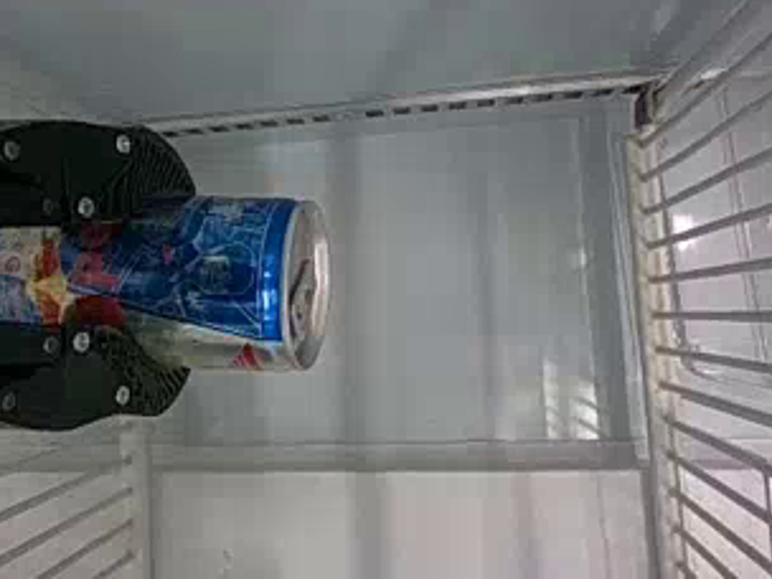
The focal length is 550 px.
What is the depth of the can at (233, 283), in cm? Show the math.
Actual span ≈ 7.8 cm
Opposite edges: (69, 283), (328, 283)
Apparent span = 328 − 69 = 259 px
Distance from the camera = focal length × actual span ÷ apparent span = 550 × 7.8 ÷ 259 = 16.6 cm
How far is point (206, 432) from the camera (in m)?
0.32
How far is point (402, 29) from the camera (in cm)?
20.9
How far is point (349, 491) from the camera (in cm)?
29.5
